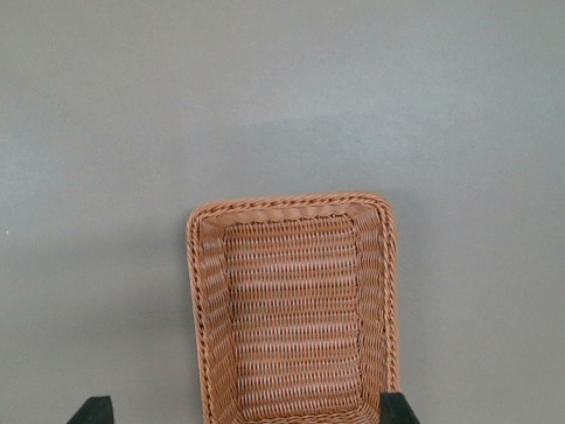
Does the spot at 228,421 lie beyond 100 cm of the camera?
No.
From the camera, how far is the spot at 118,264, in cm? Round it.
60 cm.
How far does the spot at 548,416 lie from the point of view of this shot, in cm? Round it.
61 cm.
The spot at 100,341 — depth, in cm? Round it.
61 cm.
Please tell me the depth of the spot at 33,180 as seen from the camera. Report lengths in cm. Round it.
59 cm.
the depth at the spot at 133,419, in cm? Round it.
61 cm.
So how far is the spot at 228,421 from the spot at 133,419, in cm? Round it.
14 cm.
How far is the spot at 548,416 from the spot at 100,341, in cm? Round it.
63 cm.
